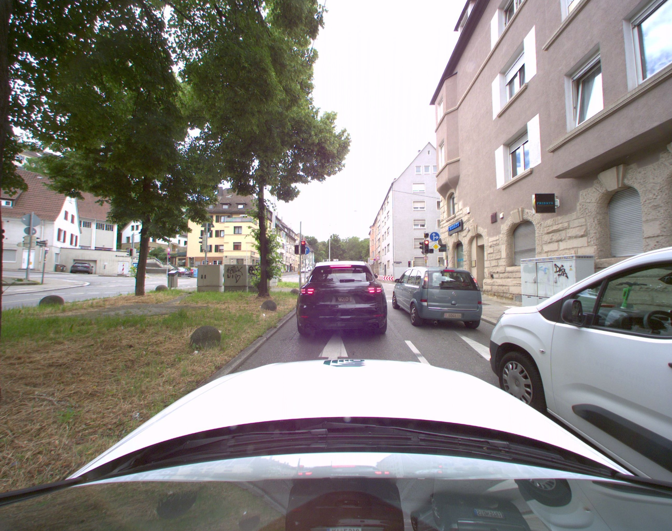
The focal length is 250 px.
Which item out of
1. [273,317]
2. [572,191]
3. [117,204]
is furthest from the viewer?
[117,204]

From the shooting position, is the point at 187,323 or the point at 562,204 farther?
the point at 562,204

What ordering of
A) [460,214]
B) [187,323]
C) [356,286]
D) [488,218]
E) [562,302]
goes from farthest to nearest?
[460,214]
[488,218]
[187,323]
[356,286]
[562,302]

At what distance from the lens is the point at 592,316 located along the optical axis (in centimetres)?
205

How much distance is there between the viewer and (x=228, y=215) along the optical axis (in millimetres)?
50829

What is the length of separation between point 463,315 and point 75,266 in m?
43.0

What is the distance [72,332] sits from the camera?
13.7 feet

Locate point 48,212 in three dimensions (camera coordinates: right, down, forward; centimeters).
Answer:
(-3668, -641, 3161)

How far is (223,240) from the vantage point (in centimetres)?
5057

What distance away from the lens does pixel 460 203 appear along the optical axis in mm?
15003

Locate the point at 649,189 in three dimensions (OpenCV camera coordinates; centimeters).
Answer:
(686, -162, 558)

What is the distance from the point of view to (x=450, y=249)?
16376mm

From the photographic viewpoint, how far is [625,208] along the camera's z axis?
634cm

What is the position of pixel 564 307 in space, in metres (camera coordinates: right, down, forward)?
(1.84, 0.35, 2.06)

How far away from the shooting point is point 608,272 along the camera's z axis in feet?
6.41

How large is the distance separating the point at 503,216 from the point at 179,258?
193ft

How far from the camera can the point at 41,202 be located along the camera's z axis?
105ft

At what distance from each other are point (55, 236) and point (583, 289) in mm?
48004

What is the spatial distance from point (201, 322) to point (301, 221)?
11107mm

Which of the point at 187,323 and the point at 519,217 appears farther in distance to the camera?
the point at 519,217

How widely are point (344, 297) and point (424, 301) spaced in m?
2.43

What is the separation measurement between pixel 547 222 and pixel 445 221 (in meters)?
8.82
